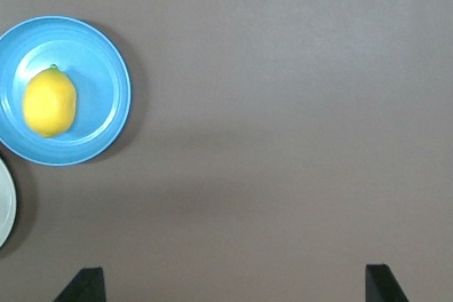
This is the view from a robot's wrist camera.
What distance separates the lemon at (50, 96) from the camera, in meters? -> The camera is 0.545 meters from the lemon at (50, 96).
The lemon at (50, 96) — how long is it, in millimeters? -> It's 87 millimeters long.
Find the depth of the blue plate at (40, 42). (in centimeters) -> The camera is 59.1 centimeters from the blue plate at (40, 42).
